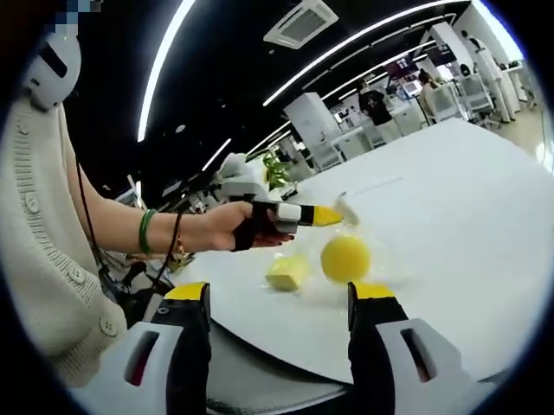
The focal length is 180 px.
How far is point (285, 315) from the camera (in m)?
0.303
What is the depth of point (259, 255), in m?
0.642
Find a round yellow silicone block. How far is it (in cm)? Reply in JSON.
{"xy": [345, 258], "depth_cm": 23.9}
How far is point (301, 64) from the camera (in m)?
3.164
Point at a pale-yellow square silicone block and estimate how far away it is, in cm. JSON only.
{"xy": [288, 271], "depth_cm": 36.5}
